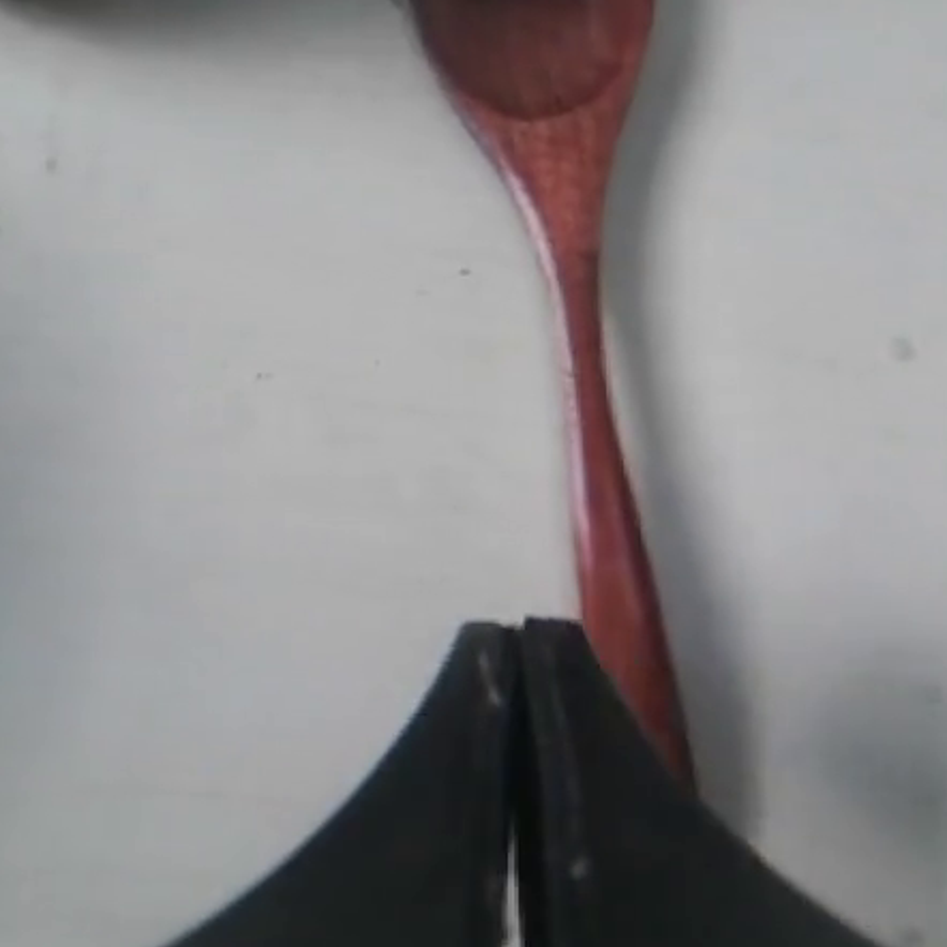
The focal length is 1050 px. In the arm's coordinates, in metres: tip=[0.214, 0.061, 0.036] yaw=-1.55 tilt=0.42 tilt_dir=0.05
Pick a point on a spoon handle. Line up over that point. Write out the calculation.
Spoon handle: at (624, 624)
Spot straight below the gripper: (523, 631)
Gap right in the picture ≈ 0.016 m
Gap up in the picture ≈ 0.003 m
Picture right, in the arm's axes = (cos(yaw), sin(yaw)) = (cos(-1.55), sin(-1.55)) = (0.021, -1.000)
Picture up, in the arm's axes = (-sin(yaw), cos(yaw)) = (1.000, 0.021)
Move = gap right × picture right + gap up × picture up = 0.016 × (0.021, -1.000) + 0.003 × (1.000, 0.021) = (0.003, -0.016) m
New position = tip + move = (0.214, 0.061) + (0.003, -0.016) = (0.217, 0.045) m
Length of the move = √(0.003² + (-0.016)²) = 0.016 m
Lined up to begin with (within 0.02 m)? 0.016 < 0.02, so yes
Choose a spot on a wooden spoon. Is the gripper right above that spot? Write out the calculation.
Wooden spoon: at (534, 31)
Spot straight below the gripper: (523, 631)
Gap right in the picture ≈ 0.000 m
Gap up in the picture ≈ 0.099 m
Picture right, in the arm's axes = (cos(yaw), sin(yaw)) = (cos(-1.55), sin(-1.55)) = (0.021, -1.000)
Picture up, in the arm's axes = (-sin(yaw), cos(yaw)) = (1.000, 0.021)
Move = gap right × picture right + gap up × picture up = 0.000 × (0.021, -1.000) + 0.099 × (1.000, 0.021) = (0.099, 0.002) m
New position = tip + move = (0.214, 0.061) + (0.099, 0.002) = (0.313, 0.063) m
Length of the move = √(0.099² + 0.002²) = 0.099 m
Lined up (within 0.02 m)? 0.099 ≥ 0.02, so no
